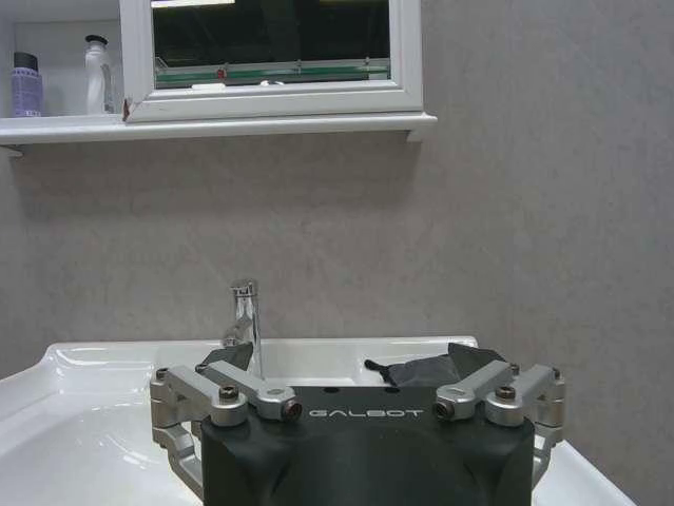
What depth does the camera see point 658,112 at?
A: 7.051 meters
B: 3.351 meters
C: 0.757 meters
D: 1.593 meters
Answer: C
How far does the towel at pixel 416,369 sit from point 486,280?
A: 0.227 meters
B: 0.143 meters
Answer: A
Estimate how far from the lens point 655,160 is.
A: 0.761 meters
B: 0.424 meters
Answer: A
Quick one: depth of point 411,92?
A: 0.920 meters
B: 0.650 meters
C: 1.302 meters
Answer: B
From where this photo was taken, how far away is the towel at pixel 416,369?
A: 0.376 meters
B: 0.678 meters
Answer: B
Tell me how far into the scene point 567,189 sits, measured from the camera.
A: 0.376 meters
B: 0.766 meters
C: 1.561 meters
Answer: B
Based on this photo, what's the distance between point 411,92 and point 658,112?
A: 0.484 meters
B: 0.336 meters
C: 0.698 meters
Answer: A
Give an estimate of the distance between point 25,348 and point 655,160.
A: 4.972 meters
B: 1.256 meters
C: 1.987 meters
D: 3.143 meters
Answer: B
